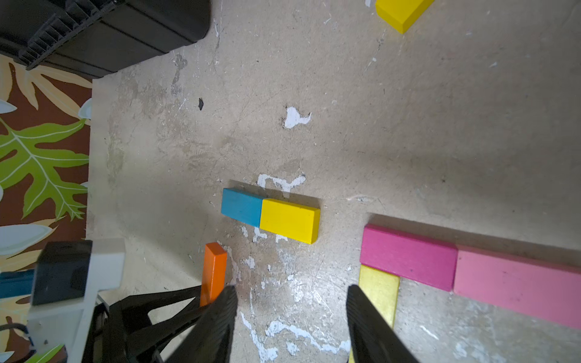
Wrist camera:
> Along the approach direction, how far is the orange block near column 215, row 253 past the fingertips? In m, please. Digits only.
0.097
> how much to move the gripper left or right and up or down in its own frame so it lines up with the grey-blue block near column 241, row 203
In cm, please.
5.5 to the left, 3.6 down
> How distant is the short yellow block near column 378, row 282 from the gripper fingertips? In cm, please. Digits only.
9.8
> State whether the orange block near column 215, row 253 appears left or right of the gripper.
left
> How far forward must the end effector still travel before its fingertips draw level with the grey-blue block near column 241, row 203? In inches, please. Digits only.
5.2
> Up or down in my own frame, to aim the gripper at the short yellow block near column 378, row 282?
down
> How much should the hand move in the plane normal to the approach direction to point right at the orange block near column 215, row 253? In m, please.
0.079 to the left, 0.072 down
